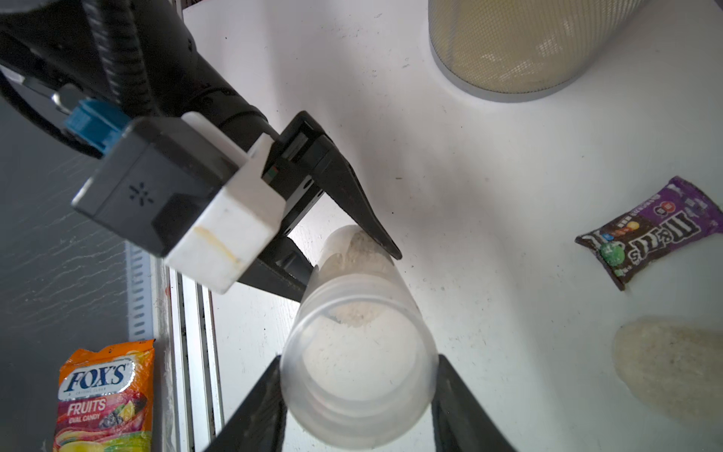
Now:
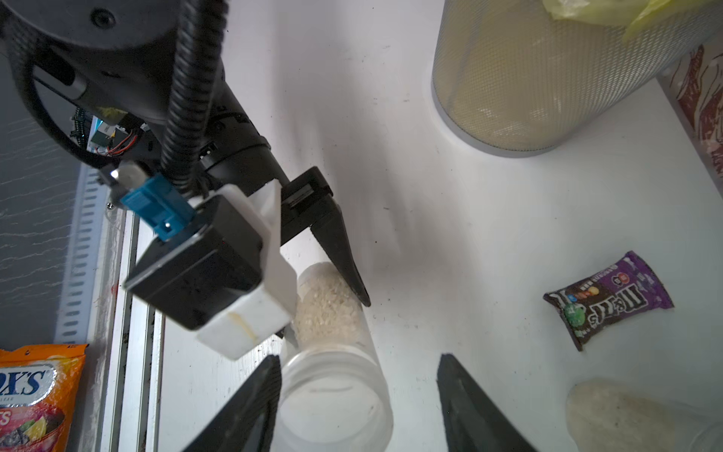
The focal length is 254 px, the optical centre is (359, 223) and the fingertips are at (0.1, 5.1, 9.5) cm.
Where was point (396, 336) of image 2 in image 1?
[423, 300]
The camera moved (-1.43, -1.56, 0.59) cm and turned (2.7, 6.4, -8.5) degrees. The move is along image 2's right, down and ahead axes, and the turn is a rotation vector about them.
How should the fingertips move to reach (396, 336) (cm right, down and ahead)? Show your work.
In image 1: (423, 300)
Lens distortion: small, but non-square pixels can throw off triangulation
Estimated depth ≈ 29.2 cm
Right of the camera ≈ 4.3 cm
Down from the camera ≈ 12.2 cm
From the fingertips = (right, down, depth) - fingertips = (4.3, 12.2, 29.2) - (0.1, 5.1, 9.5) = (4.2, 7.1, 19.7) cm
Is that point where the fingertips would close? no
